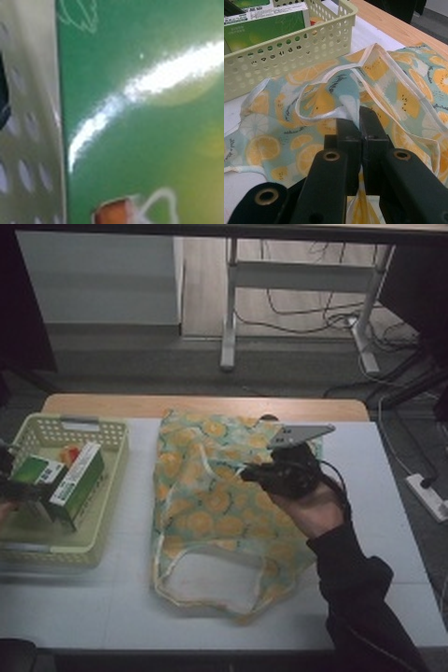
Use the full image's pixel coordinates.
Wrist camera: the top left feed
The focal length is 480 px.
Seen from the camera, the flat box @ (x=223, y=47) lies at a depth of 3 inches.
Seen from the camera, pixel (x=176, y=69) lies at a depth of 3 inches.
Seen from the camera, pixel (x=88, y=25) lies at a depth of 4 inches.
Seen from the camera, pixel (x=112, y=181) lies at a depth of 3 inches.
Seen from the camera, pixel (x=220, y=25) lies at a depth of 3 inches.
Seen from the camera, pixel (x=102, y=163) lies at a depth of 3 inches.
